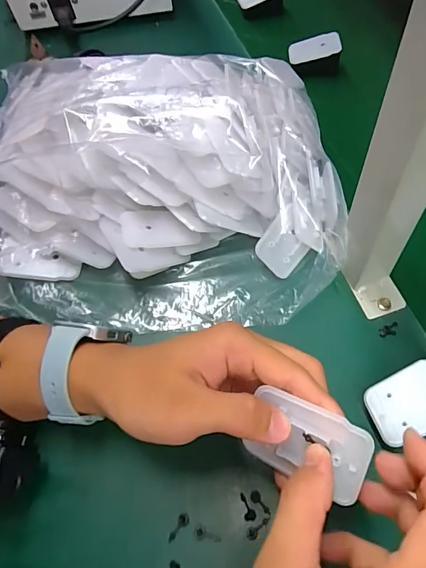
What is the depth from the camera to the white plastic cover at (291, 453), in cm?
22.3
